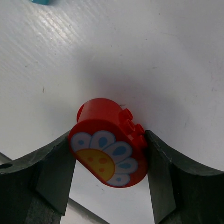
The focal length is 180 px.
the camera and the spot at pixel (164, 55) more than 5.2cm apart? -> Yes
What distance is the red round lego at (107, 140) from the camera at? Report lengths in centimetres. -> 11.8cm or so.
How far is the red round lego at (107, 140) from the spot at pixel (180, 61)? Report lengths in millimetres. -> I'd say 72mm.
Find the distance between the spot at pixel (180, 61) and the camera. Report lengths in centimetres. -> Roughly 12.3cm.
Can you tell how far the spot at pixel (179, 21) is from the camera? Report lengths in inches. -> About 4.4in.
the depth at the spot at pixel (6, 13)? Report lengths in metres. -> The depth is 0.114m.
